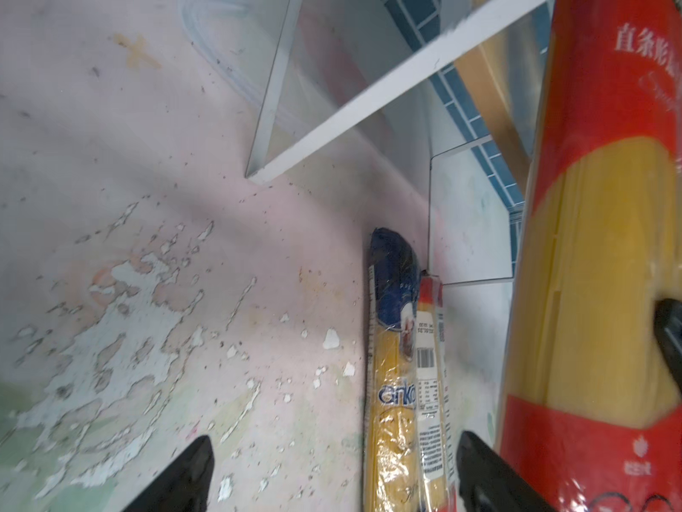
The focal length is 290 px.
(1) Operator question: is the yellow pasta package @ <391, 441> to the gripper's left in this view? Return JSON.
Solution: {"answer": false}
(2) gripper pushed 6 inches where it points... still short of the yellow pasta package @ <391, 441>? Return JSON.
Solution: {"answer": false}
